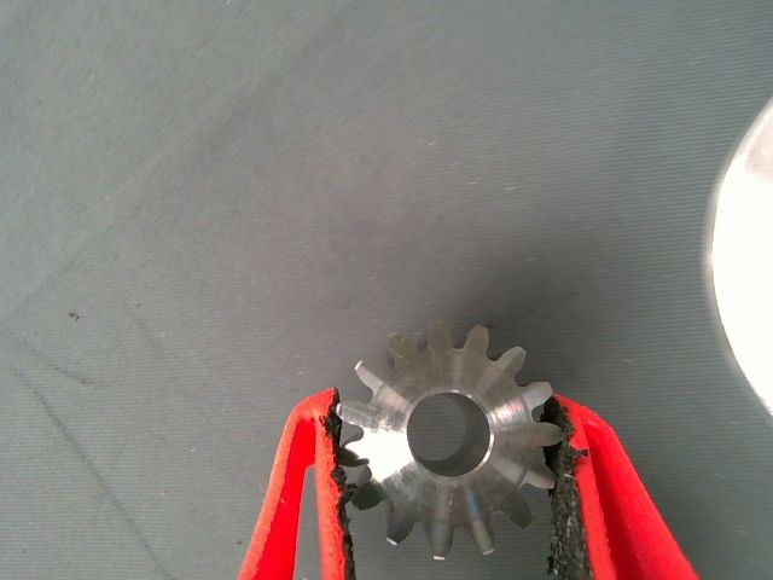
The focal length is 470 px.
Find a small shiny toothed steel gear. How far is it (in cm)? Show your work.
Pixel: (452, 492)
Edge pixels: (430, 326), (470, 531)
Span in pixels = √((470 − 430)² + (531 − 326)²) = 209 px
True span ≈ 3.6 cm
Depth = focal length × true span ÷ span in pixels = 470 × 3.6 ÷ 209 = 8.1 cm
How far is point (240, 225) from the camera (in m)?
0.143
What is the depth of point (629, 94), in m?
0.131
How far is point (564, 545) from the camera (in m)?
0.073
